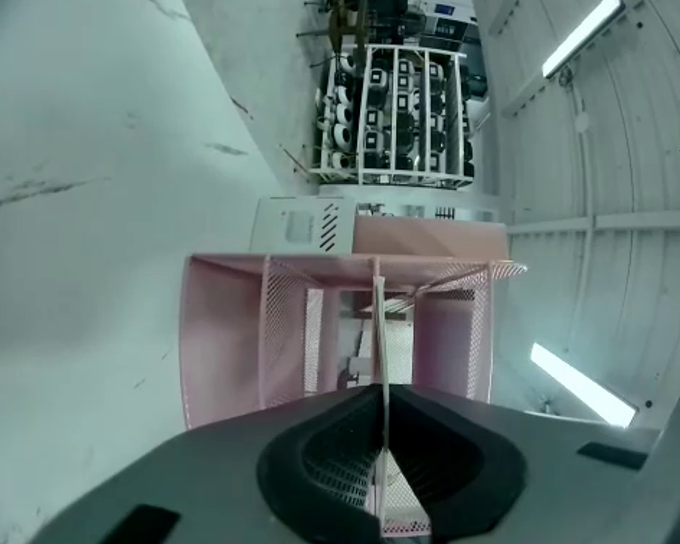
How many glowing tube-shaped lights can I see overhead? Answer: Two lights
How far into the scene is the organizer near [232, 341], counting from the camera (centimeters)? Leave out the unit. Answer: 23
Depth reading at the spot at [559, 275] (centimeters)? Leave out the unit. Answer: 160
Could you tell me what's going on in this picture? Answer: A gripper with black fingers is at a pink mesh organizer beside a pale surface, with a white rack full of items in the background of a large room.
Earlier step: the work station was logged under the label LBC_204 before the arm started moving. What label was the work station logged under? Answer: The work station was logged under the label LBC_204.
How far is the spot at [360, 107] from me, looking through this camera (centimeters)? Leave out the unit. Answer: 241
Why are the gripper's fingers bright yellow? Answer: They're black, not yellow.
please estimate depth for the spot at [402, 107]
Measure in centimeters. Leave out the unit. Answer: 237
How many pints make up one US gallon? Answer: Eight pints
